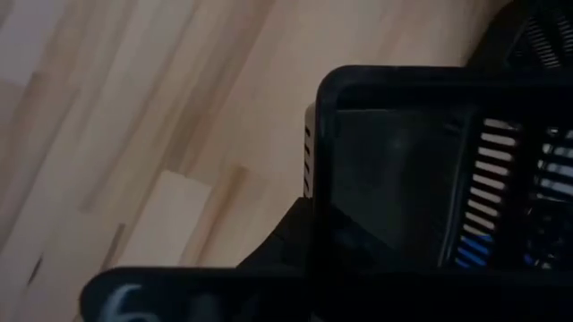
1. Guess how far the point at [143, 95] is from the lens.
21.2 cm
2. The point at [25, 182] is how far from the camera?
19.4 cm
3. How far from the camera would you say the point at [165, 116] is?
22.1 cm
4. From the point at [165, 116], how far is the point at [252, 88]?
7.3 cm
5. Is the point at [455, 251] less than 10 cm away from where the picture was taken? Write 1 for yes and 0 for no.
0
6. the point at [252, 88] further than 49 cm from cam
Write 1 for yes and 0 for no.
0
